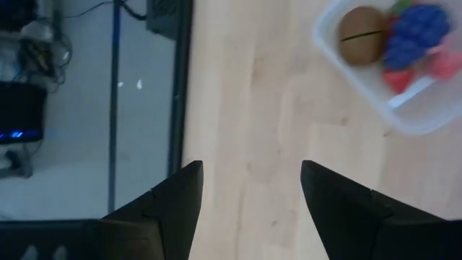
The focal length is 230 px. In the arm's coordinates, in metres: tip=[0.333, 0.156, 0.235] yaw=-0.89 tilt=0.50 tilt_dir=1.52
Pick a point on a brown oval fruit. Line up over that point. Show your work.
Brown oval fruit: pixel (363, 22)
Where the gripper would land: (305, 142)
Error right in the picture ≈ 0.067 m
Error up in the picture ≈ 0.135 m
Picture right, in the arm's axes = (cos(yaw), sin(yaw)) = (cos(-0.89), sin(-0.89)) = (0.629, -0.777)
Picture up, in the arm's axes = (-sin(yaw), cos(yaw)) = (0.777, 0.629)
Move = error right × picture right + error up × picture up = 0.067 × (0.629, -0.777) + 0.135 × (0.777, 0.629) = (0.147, 0.033) m
Target = tip + move = (0.333, 0.156) + (0.147, 0.033) = (0.480, 0.189) m
Distance to move = √(0.147² + 0.033²) = 0.151 m
Already lined up (within 0.02 m)? 0.151 ≥ 0.02, so no
